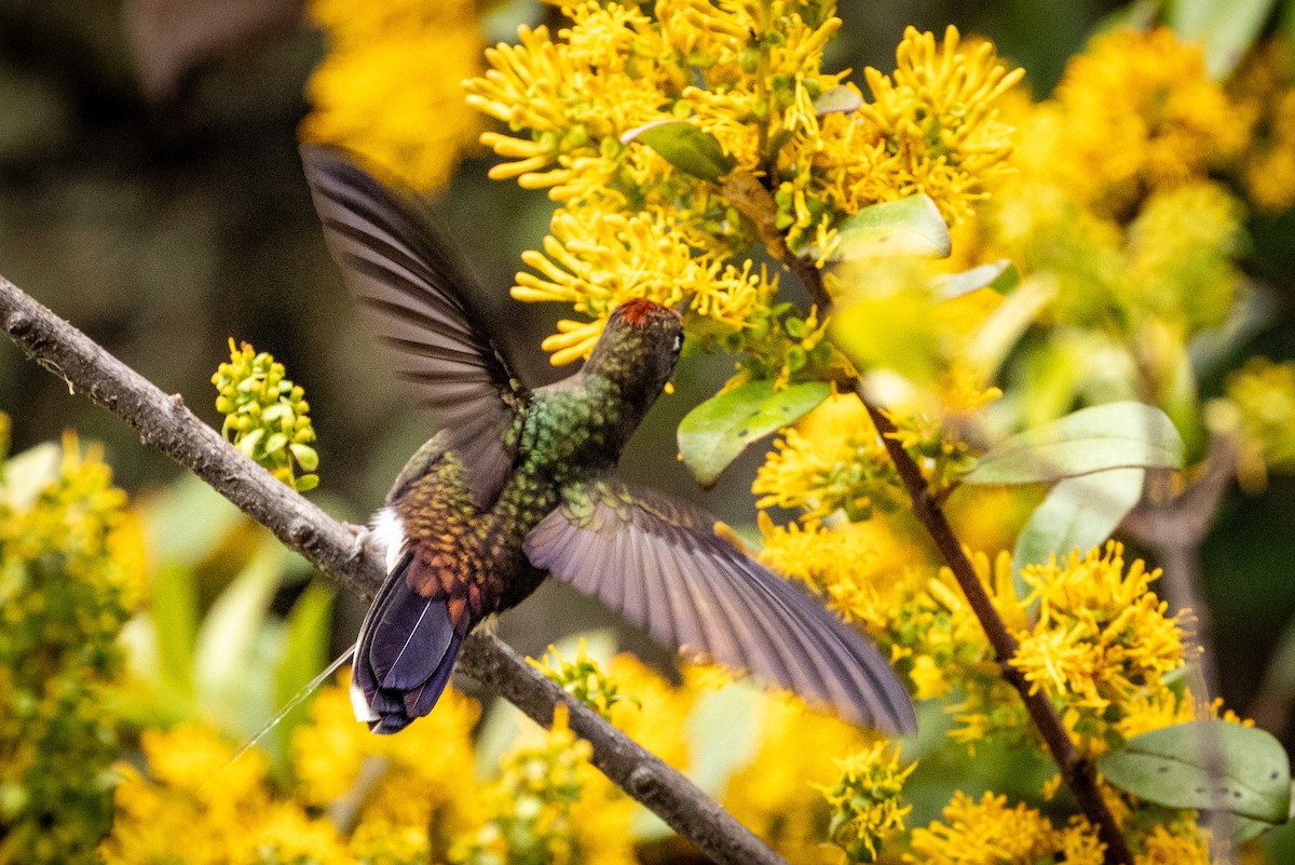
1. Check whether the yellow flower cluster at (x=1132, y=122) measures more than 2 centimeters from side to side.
Yep
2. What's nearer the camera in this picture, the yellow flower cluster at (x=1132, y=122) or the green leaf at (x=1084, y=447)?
The green leaf
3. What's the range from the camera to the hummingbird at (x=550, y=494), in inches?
About 9.5 inches
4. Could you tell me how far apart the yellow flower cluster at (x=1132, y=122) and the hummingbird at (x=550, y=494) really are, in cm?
About 15.4 centimeters
